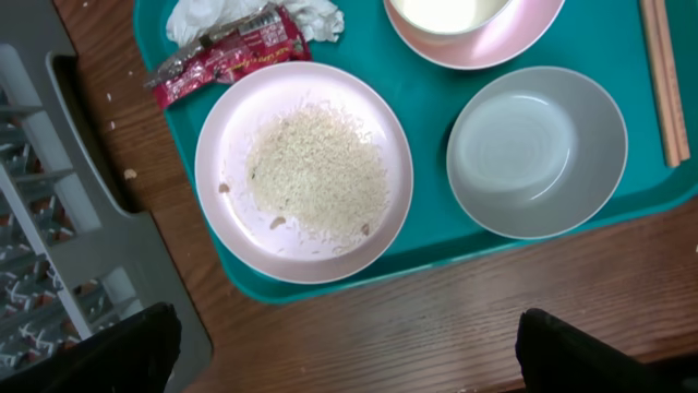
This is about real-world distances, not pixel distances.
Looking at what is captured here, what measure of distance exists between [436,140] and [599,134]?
11.6 centimetres

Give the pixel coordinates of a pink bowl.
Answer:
(479,32)

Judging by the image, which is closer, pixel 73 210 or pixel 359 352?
pixel 73 210

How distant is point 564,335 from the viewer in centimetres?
7.7

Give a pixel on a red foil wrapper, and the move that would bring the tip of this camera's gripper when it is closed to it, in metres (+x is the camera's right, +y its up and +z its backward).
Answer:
(224, 60), offset (-0.099, 0.142, -0.184)

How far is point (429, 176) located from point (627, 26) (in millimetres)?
183

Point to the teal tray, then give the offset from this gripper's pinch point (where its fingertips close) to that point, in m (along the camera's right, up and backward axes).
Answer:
[430,104], offset (0.066, 0.110, -0.196)

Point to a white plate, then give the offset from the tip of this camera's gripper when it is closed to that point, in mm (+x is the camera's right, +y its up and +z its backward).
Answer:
(242,231), offset (-98, 2, -232)

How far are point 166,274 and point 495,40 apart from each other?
0.35 metres

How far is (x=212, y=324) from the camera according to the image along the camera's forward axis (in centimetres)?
36.2

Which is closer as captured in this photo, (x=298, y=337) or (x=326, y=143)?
(x=326, y=143)

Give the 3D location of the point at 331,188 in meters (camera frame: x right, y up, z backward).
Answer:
(-0.017, 0.008, -0.303)

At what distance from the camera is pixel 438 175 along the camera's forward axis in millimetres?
302

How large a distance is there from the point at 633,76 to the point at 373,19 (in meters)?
0.20

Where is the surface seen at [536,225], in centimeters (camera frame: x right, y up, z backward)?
(13.9, -2.1, -26.5)

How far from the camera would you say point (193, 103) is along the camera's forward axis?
31.3 cm

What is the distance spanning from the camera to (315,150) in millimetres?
296

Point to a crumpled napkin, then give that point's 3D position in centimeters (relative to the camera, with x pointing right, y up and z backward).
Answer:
(319, 20), at (-2.4, 13.7, -27.3)

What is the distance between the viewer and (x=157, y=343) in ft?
0.28

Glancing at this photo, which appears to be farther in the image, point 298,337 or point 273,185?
point 298,337

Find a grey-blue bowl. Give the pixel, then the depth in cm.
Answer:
(537,152), 28.5 cm

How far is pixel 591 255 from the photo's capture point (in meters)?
0.30

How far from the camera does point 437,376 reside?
0.34m
